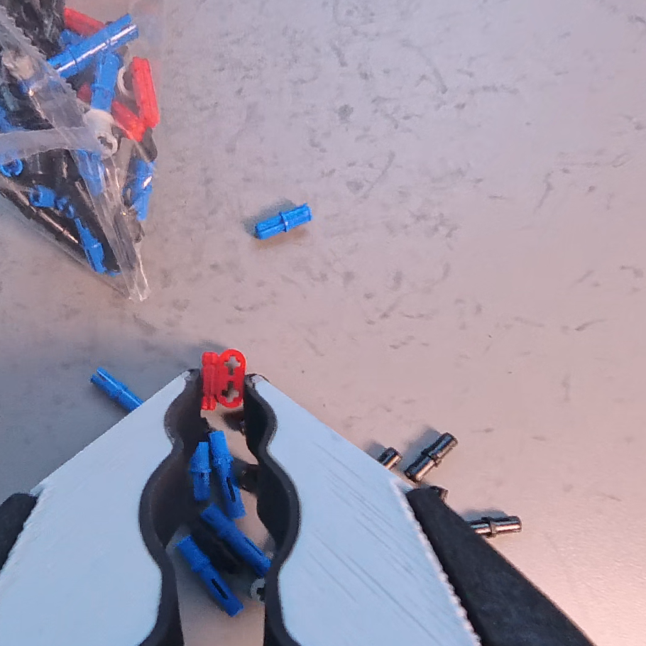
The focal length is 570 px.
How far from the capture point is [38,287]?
151 mm

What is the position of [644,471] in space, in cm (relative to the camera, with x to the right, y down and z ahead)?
(8.8, 4.6, 17.5)

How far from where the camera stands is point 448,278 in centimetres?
17.9

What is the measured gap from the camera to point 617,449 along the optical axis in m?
0.17

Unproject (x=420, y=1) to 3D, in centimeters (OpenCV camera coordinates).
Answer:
(2.4, -9.0, 20.2)

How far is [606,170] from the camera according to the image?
0.20m

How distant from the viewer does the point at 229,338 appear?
0.16 meters

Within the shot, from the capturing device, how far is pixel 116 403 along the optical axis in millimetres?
147

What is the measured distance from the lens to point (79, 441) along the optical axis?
0.14m

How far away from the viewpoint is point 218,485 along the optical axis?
5.78 inches

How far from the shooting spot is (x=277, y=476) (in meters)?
0.10

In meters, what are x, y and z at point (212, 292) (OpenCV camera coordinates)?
(-0.033, -0.006, 0.162)
